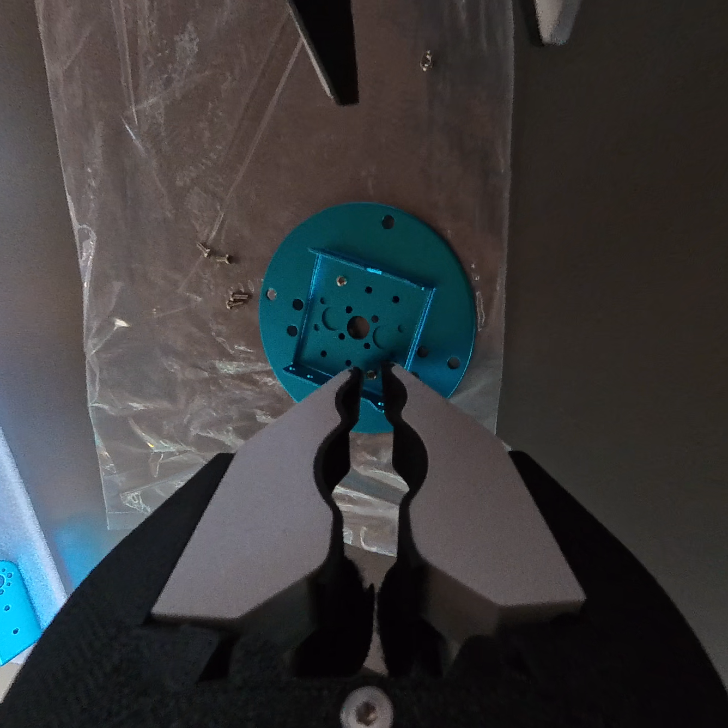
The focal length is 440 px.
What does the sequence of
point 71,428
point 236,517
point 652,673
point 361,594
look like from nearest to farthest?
point 652,673
point 236,517
point 361,594
point 71,428

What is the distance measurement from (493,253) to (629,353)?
51 mm

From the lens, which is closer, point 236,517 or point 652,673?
point 652,673

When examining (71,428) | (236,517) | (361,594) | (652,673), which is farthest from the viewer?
(71,428)

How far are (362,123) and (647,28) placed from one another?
3.09 inches

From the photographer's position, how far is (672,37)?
11.7cm

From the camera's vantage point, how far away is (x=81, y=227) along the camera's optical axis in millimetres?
201

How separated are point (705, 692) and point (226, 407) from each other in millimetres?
174

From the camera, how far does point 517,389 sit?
0.144 meters

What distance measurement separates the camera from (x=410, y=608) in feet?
0.561

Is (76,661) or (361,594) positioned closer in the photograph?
(76,661)

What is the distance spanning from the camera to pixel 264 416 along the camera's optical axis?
7.26 inches

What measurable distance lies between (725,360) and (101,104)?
236 mm

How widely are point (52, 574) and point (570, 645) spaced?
320mm

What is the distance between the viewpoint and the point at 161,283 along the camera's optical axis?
19.2 centimetres

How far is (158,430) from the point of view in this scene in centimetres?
19.5

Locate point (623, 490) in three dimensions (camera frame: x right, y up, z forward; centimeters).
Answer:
(8.4, -4.2, 13.7)

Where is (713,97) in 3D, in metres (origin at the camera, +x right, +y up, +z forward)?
(0.087, 0.065, 0.115)

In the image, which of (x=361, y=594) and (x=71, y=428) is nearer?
(x=361, y=594)

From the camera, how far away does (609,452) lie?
0.137 m

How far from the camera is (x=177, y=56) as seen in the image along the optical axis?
0.559 feet

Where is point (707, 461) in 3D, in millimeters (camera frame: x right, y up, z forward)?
(103, -30, 127)

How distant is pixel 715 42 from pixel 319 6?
96mm
